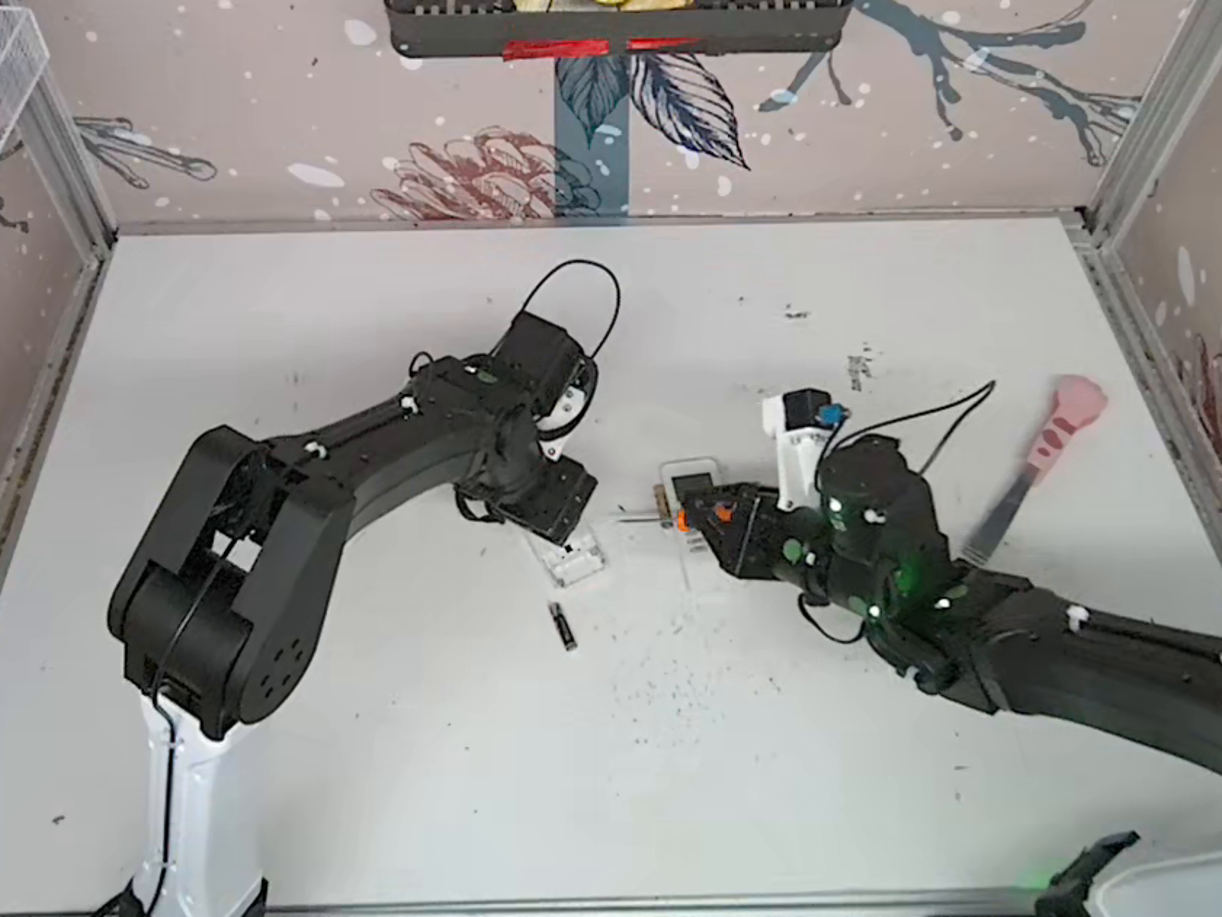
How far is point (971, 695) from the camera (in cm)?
64.3
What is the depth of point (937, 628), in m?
0.651
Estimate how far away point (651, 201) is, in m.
1.264
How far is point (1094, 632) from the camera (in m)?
0.577
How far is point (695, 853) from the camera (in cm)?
84.2
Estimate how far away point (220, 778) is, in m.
0.562
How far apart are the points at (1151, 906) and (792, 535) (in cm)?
29.2
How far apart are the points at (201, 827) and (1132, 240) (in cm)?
117.7
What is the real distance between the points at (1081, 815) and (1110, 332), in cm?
52.5
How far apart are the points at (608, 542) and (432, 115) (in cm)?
51.5
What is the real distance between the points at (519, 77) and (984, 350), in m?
0.577
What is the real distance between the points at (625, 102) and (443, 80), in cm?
20.2
